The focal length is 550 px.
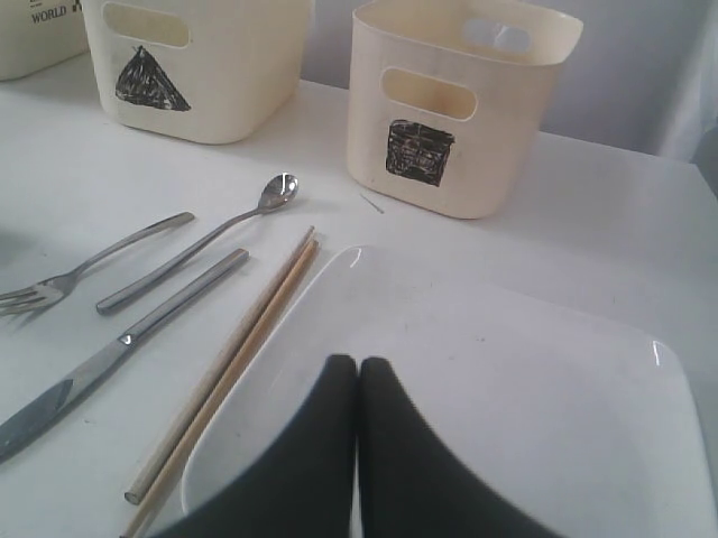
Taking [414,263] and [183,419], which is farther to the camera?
[414,263]

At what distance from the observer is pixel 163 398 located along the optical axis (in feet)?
0.994

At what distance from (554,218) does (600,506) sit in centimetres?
29.4

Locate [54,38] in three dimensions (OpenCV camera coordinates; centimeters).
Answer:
(-34.5, -23.5, 63.4)

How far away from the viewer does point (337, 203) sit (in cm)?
49.4

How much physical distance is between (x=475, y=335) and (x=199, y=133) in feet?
1.107

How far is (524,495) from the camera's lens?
28.2cm

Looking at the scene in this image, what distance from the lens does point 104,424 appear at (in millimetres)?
286

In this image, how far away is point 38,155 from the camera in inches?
19.57

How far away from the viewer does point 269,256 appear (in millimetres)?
418

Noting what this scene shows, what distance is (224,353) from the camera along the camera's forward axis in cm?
33.1

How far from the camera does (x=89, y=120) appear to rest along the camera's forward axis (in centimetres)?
56.8

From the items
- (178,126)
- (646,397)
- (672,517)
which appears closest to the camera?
(672,517)

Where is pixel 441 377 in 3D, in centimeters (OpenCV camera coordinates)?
(5.1, 8.1, 33.9)

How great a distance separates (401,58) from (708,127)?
474mm

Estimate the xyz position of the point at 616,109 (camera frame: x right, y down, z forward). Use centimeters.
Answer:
(32.8, -17.2, 70.8)

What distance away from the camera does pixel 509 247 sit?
471 millimetres

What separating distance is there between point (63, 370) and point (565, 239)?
1.311 ft

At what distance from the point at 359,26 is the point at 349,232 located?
0.160m

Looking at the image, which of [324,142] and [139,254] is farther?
[324,142]

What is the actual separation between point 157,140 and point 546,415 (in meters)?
0.432

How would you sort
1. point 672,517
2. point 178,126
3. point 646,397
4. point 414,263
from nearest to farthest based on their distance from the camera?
point 672,517
point 646,397
point 414,263
point 178,126

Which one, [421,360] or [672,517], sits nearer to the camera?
[672,517]
